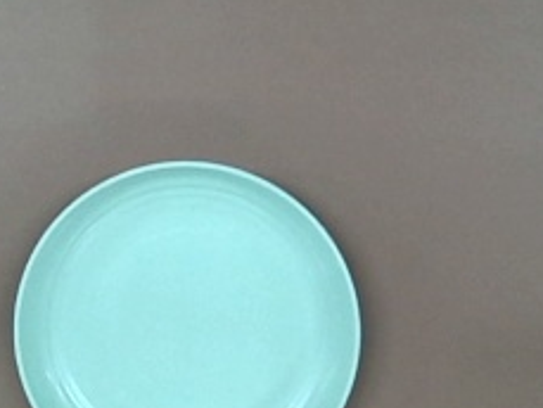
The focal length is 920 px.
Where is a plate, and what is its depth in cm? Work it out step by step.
Position in the image: (188, 304)
Edges: (15, 332), (359, 332)
Size in pixels = 359 - 15 = 344 px
Physical size ~ 19.8 cm
Distance from the camera = focal length * physical size / size in pixels = 920 * 19.8 / 344 = 53.0 cm
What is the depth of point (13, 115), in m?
0.542
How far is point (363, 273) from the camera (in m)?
0.541
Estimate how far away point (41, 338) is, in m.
0.538
